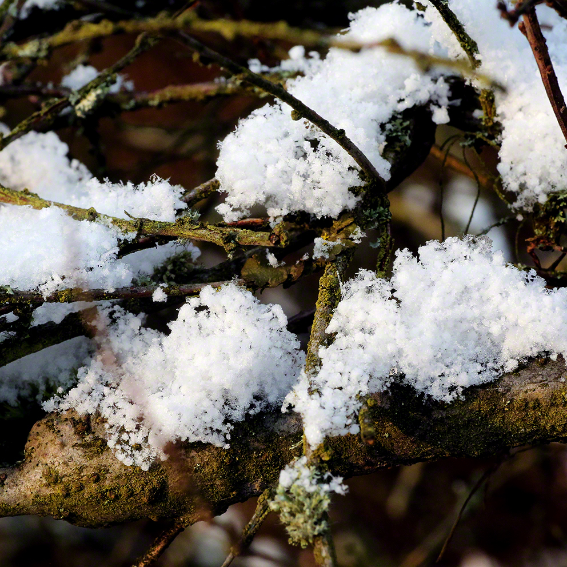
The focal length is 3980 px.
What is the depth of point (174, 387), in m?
1.850
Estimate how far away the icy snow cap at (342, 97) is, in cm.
189.3
